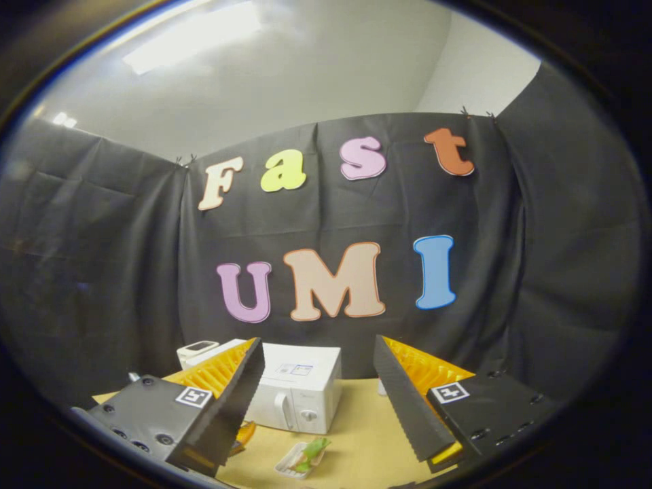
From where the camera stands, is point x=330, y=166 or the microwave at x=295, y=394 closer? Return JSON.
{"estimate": "microwave at x=295, y=394"}
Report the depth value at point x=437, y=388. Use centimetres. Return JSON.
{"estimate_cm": 6.7}
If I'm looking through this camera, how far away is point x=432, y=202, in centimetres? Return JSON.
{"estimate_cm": 80.1}
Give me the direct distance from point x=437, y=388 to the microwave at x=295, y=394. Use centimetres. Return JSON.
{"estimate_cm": 50.0}
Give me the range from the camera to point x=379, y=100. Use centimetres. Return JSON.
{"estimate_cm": 162.2}
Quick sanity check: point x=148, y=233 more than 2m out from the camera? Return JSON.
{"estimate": false}
